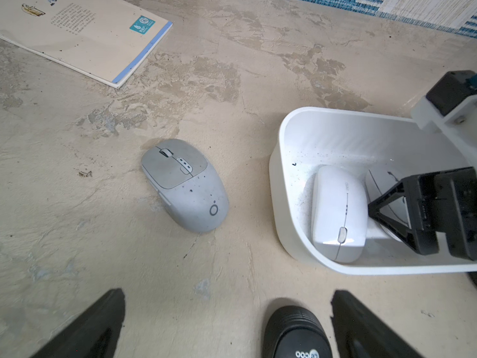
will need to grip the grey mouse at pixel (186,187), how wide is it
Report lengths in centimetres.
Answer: Something like 6.0cm.
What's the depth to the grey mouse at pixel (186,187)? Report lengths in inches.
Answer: The grey mouse at pixel (186,187) sits about 8.1in away.
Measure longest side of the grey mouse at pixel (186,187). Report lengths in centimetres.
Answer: Approximately 10.7cm.
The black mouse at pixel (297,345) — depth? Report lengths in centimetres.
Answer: About 17.7cm from the camera.
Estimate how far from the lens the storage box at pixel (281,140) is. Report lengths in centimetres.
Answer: It's roughly 21.4cm from the lens.
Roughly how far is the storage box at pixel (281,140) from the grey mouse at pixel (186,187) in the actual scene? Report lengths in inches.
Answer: approx 4.0in
